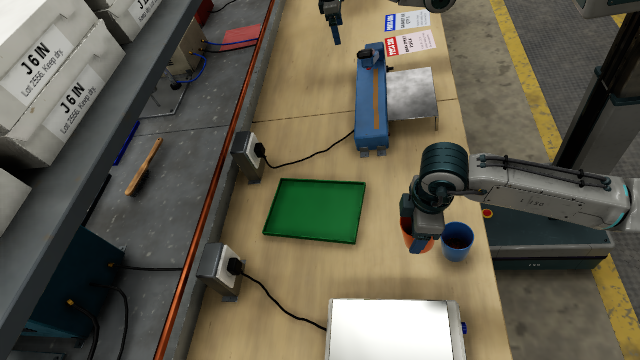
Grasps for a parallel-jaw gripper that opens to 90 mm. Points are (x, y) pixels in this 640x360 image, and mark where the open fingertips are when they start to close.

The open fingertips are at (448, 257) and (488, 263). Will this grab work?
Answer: No

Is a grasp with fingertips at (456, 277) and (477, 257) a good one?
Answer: No

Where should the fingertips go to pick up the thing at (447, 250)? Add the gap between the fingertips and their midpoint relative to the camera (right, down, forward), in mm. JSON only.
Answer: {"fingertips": [[436, 250], [474, 255]], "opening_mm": 85, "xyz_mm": [320, 172, 822]}

